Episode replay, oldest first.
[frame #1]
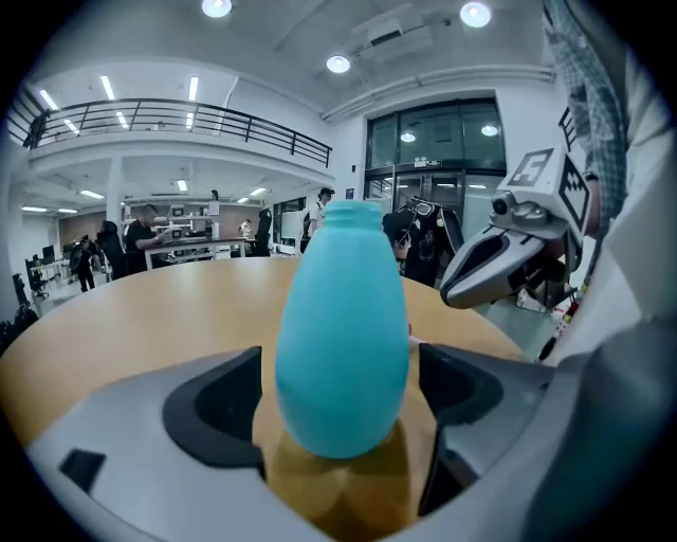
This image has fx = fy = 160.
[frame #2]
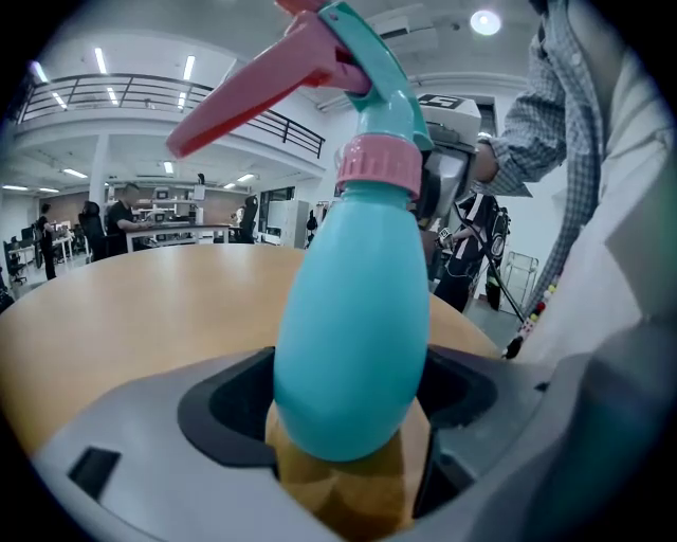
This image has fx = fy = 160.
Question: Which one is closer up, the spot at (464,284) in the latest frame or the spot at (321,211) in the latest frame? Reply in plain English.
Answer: Of the spot at (321,211) in the latest frame and the spot at (464,284) in the latest frame, the one nearer the lens is the spot at (464,284) in the latest frame.

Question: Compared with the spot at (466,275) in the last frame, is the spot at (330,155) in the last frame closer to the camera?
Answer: no

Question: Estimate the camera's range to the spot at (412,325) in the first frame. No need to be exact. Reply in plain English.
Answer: Relative to the camera, the spot at (412,325) in the first frame sits at a depth of 0.25 meters.

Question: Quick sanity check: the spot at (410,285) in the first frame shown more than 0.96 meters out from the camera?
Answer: no

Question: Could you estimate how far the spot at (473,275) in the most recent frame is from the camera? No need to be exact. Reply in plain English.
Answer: The distance from the camera to the spot at (473,275) in the most recent frame is 1.00 meters.

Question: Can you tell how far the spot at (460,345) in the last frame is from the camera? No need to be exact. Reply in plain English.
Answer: The range from the camera to the spot at (460,345) in the last frame is 0.18 meters.

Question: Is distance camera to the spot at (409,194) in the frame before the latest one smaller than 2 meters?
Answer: no

